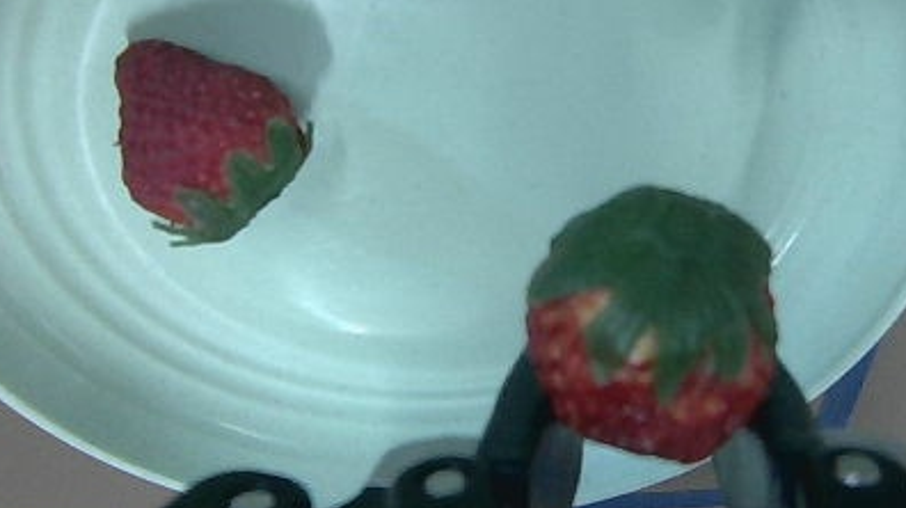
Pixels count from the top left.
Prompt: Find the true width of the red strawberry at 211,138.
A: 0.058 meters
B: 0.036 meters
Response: B

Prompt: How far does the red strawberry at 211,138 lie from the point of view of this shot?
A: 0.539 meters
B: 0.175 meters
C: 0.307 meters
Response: B

